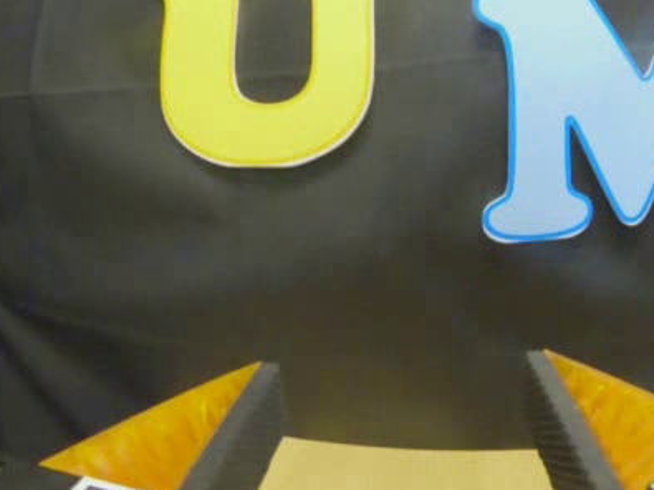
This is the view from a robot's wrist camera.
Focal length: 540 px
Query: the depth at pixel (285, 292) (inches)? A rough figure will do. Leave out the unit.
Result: 27
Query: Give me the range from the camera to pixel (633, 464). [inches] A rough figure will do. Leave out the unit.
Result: 3
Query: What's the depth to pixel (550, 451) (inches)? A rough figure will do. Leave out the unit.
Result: 5
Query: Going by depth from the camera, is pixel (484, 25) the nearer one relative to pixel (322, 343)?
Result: Yes
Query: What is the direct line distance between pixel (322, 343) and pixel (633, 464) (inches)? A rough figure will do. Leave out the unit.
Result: 24
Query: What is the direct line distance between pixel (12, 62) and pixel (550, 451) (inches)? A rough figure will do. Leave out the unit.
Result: 35
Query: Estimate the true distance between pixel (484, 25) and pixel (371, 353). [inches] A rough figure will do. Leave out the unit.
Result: 19
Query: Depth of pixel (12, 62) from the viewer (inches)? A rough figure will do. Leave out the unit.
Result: 28
